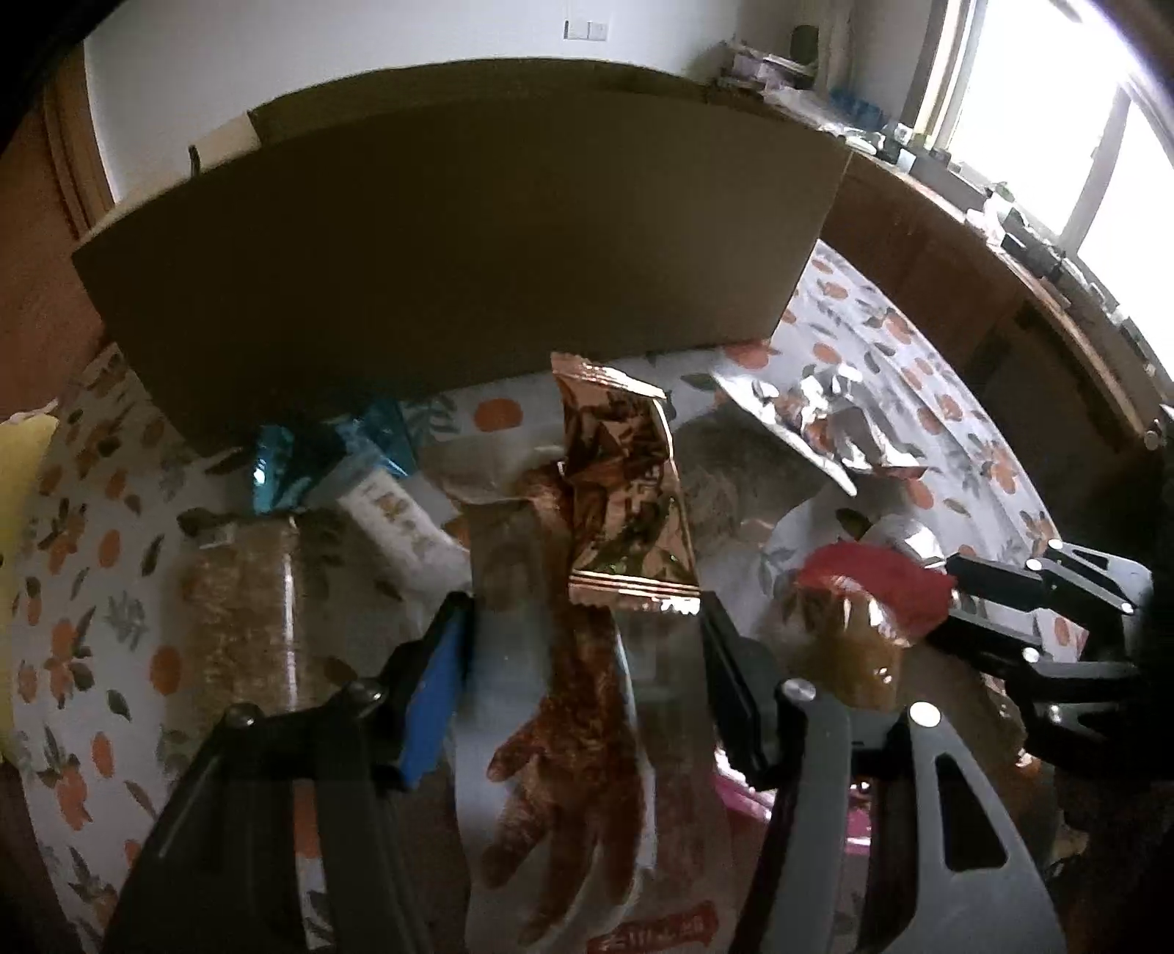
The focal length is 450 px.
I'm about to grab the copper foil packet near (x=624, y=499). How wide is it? 28 mm.
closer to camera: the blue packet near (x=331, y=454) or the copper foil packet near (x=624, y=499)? The copper foil packet.
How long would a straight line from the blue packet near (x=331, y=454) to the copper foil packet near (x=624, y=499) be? 118 mm.
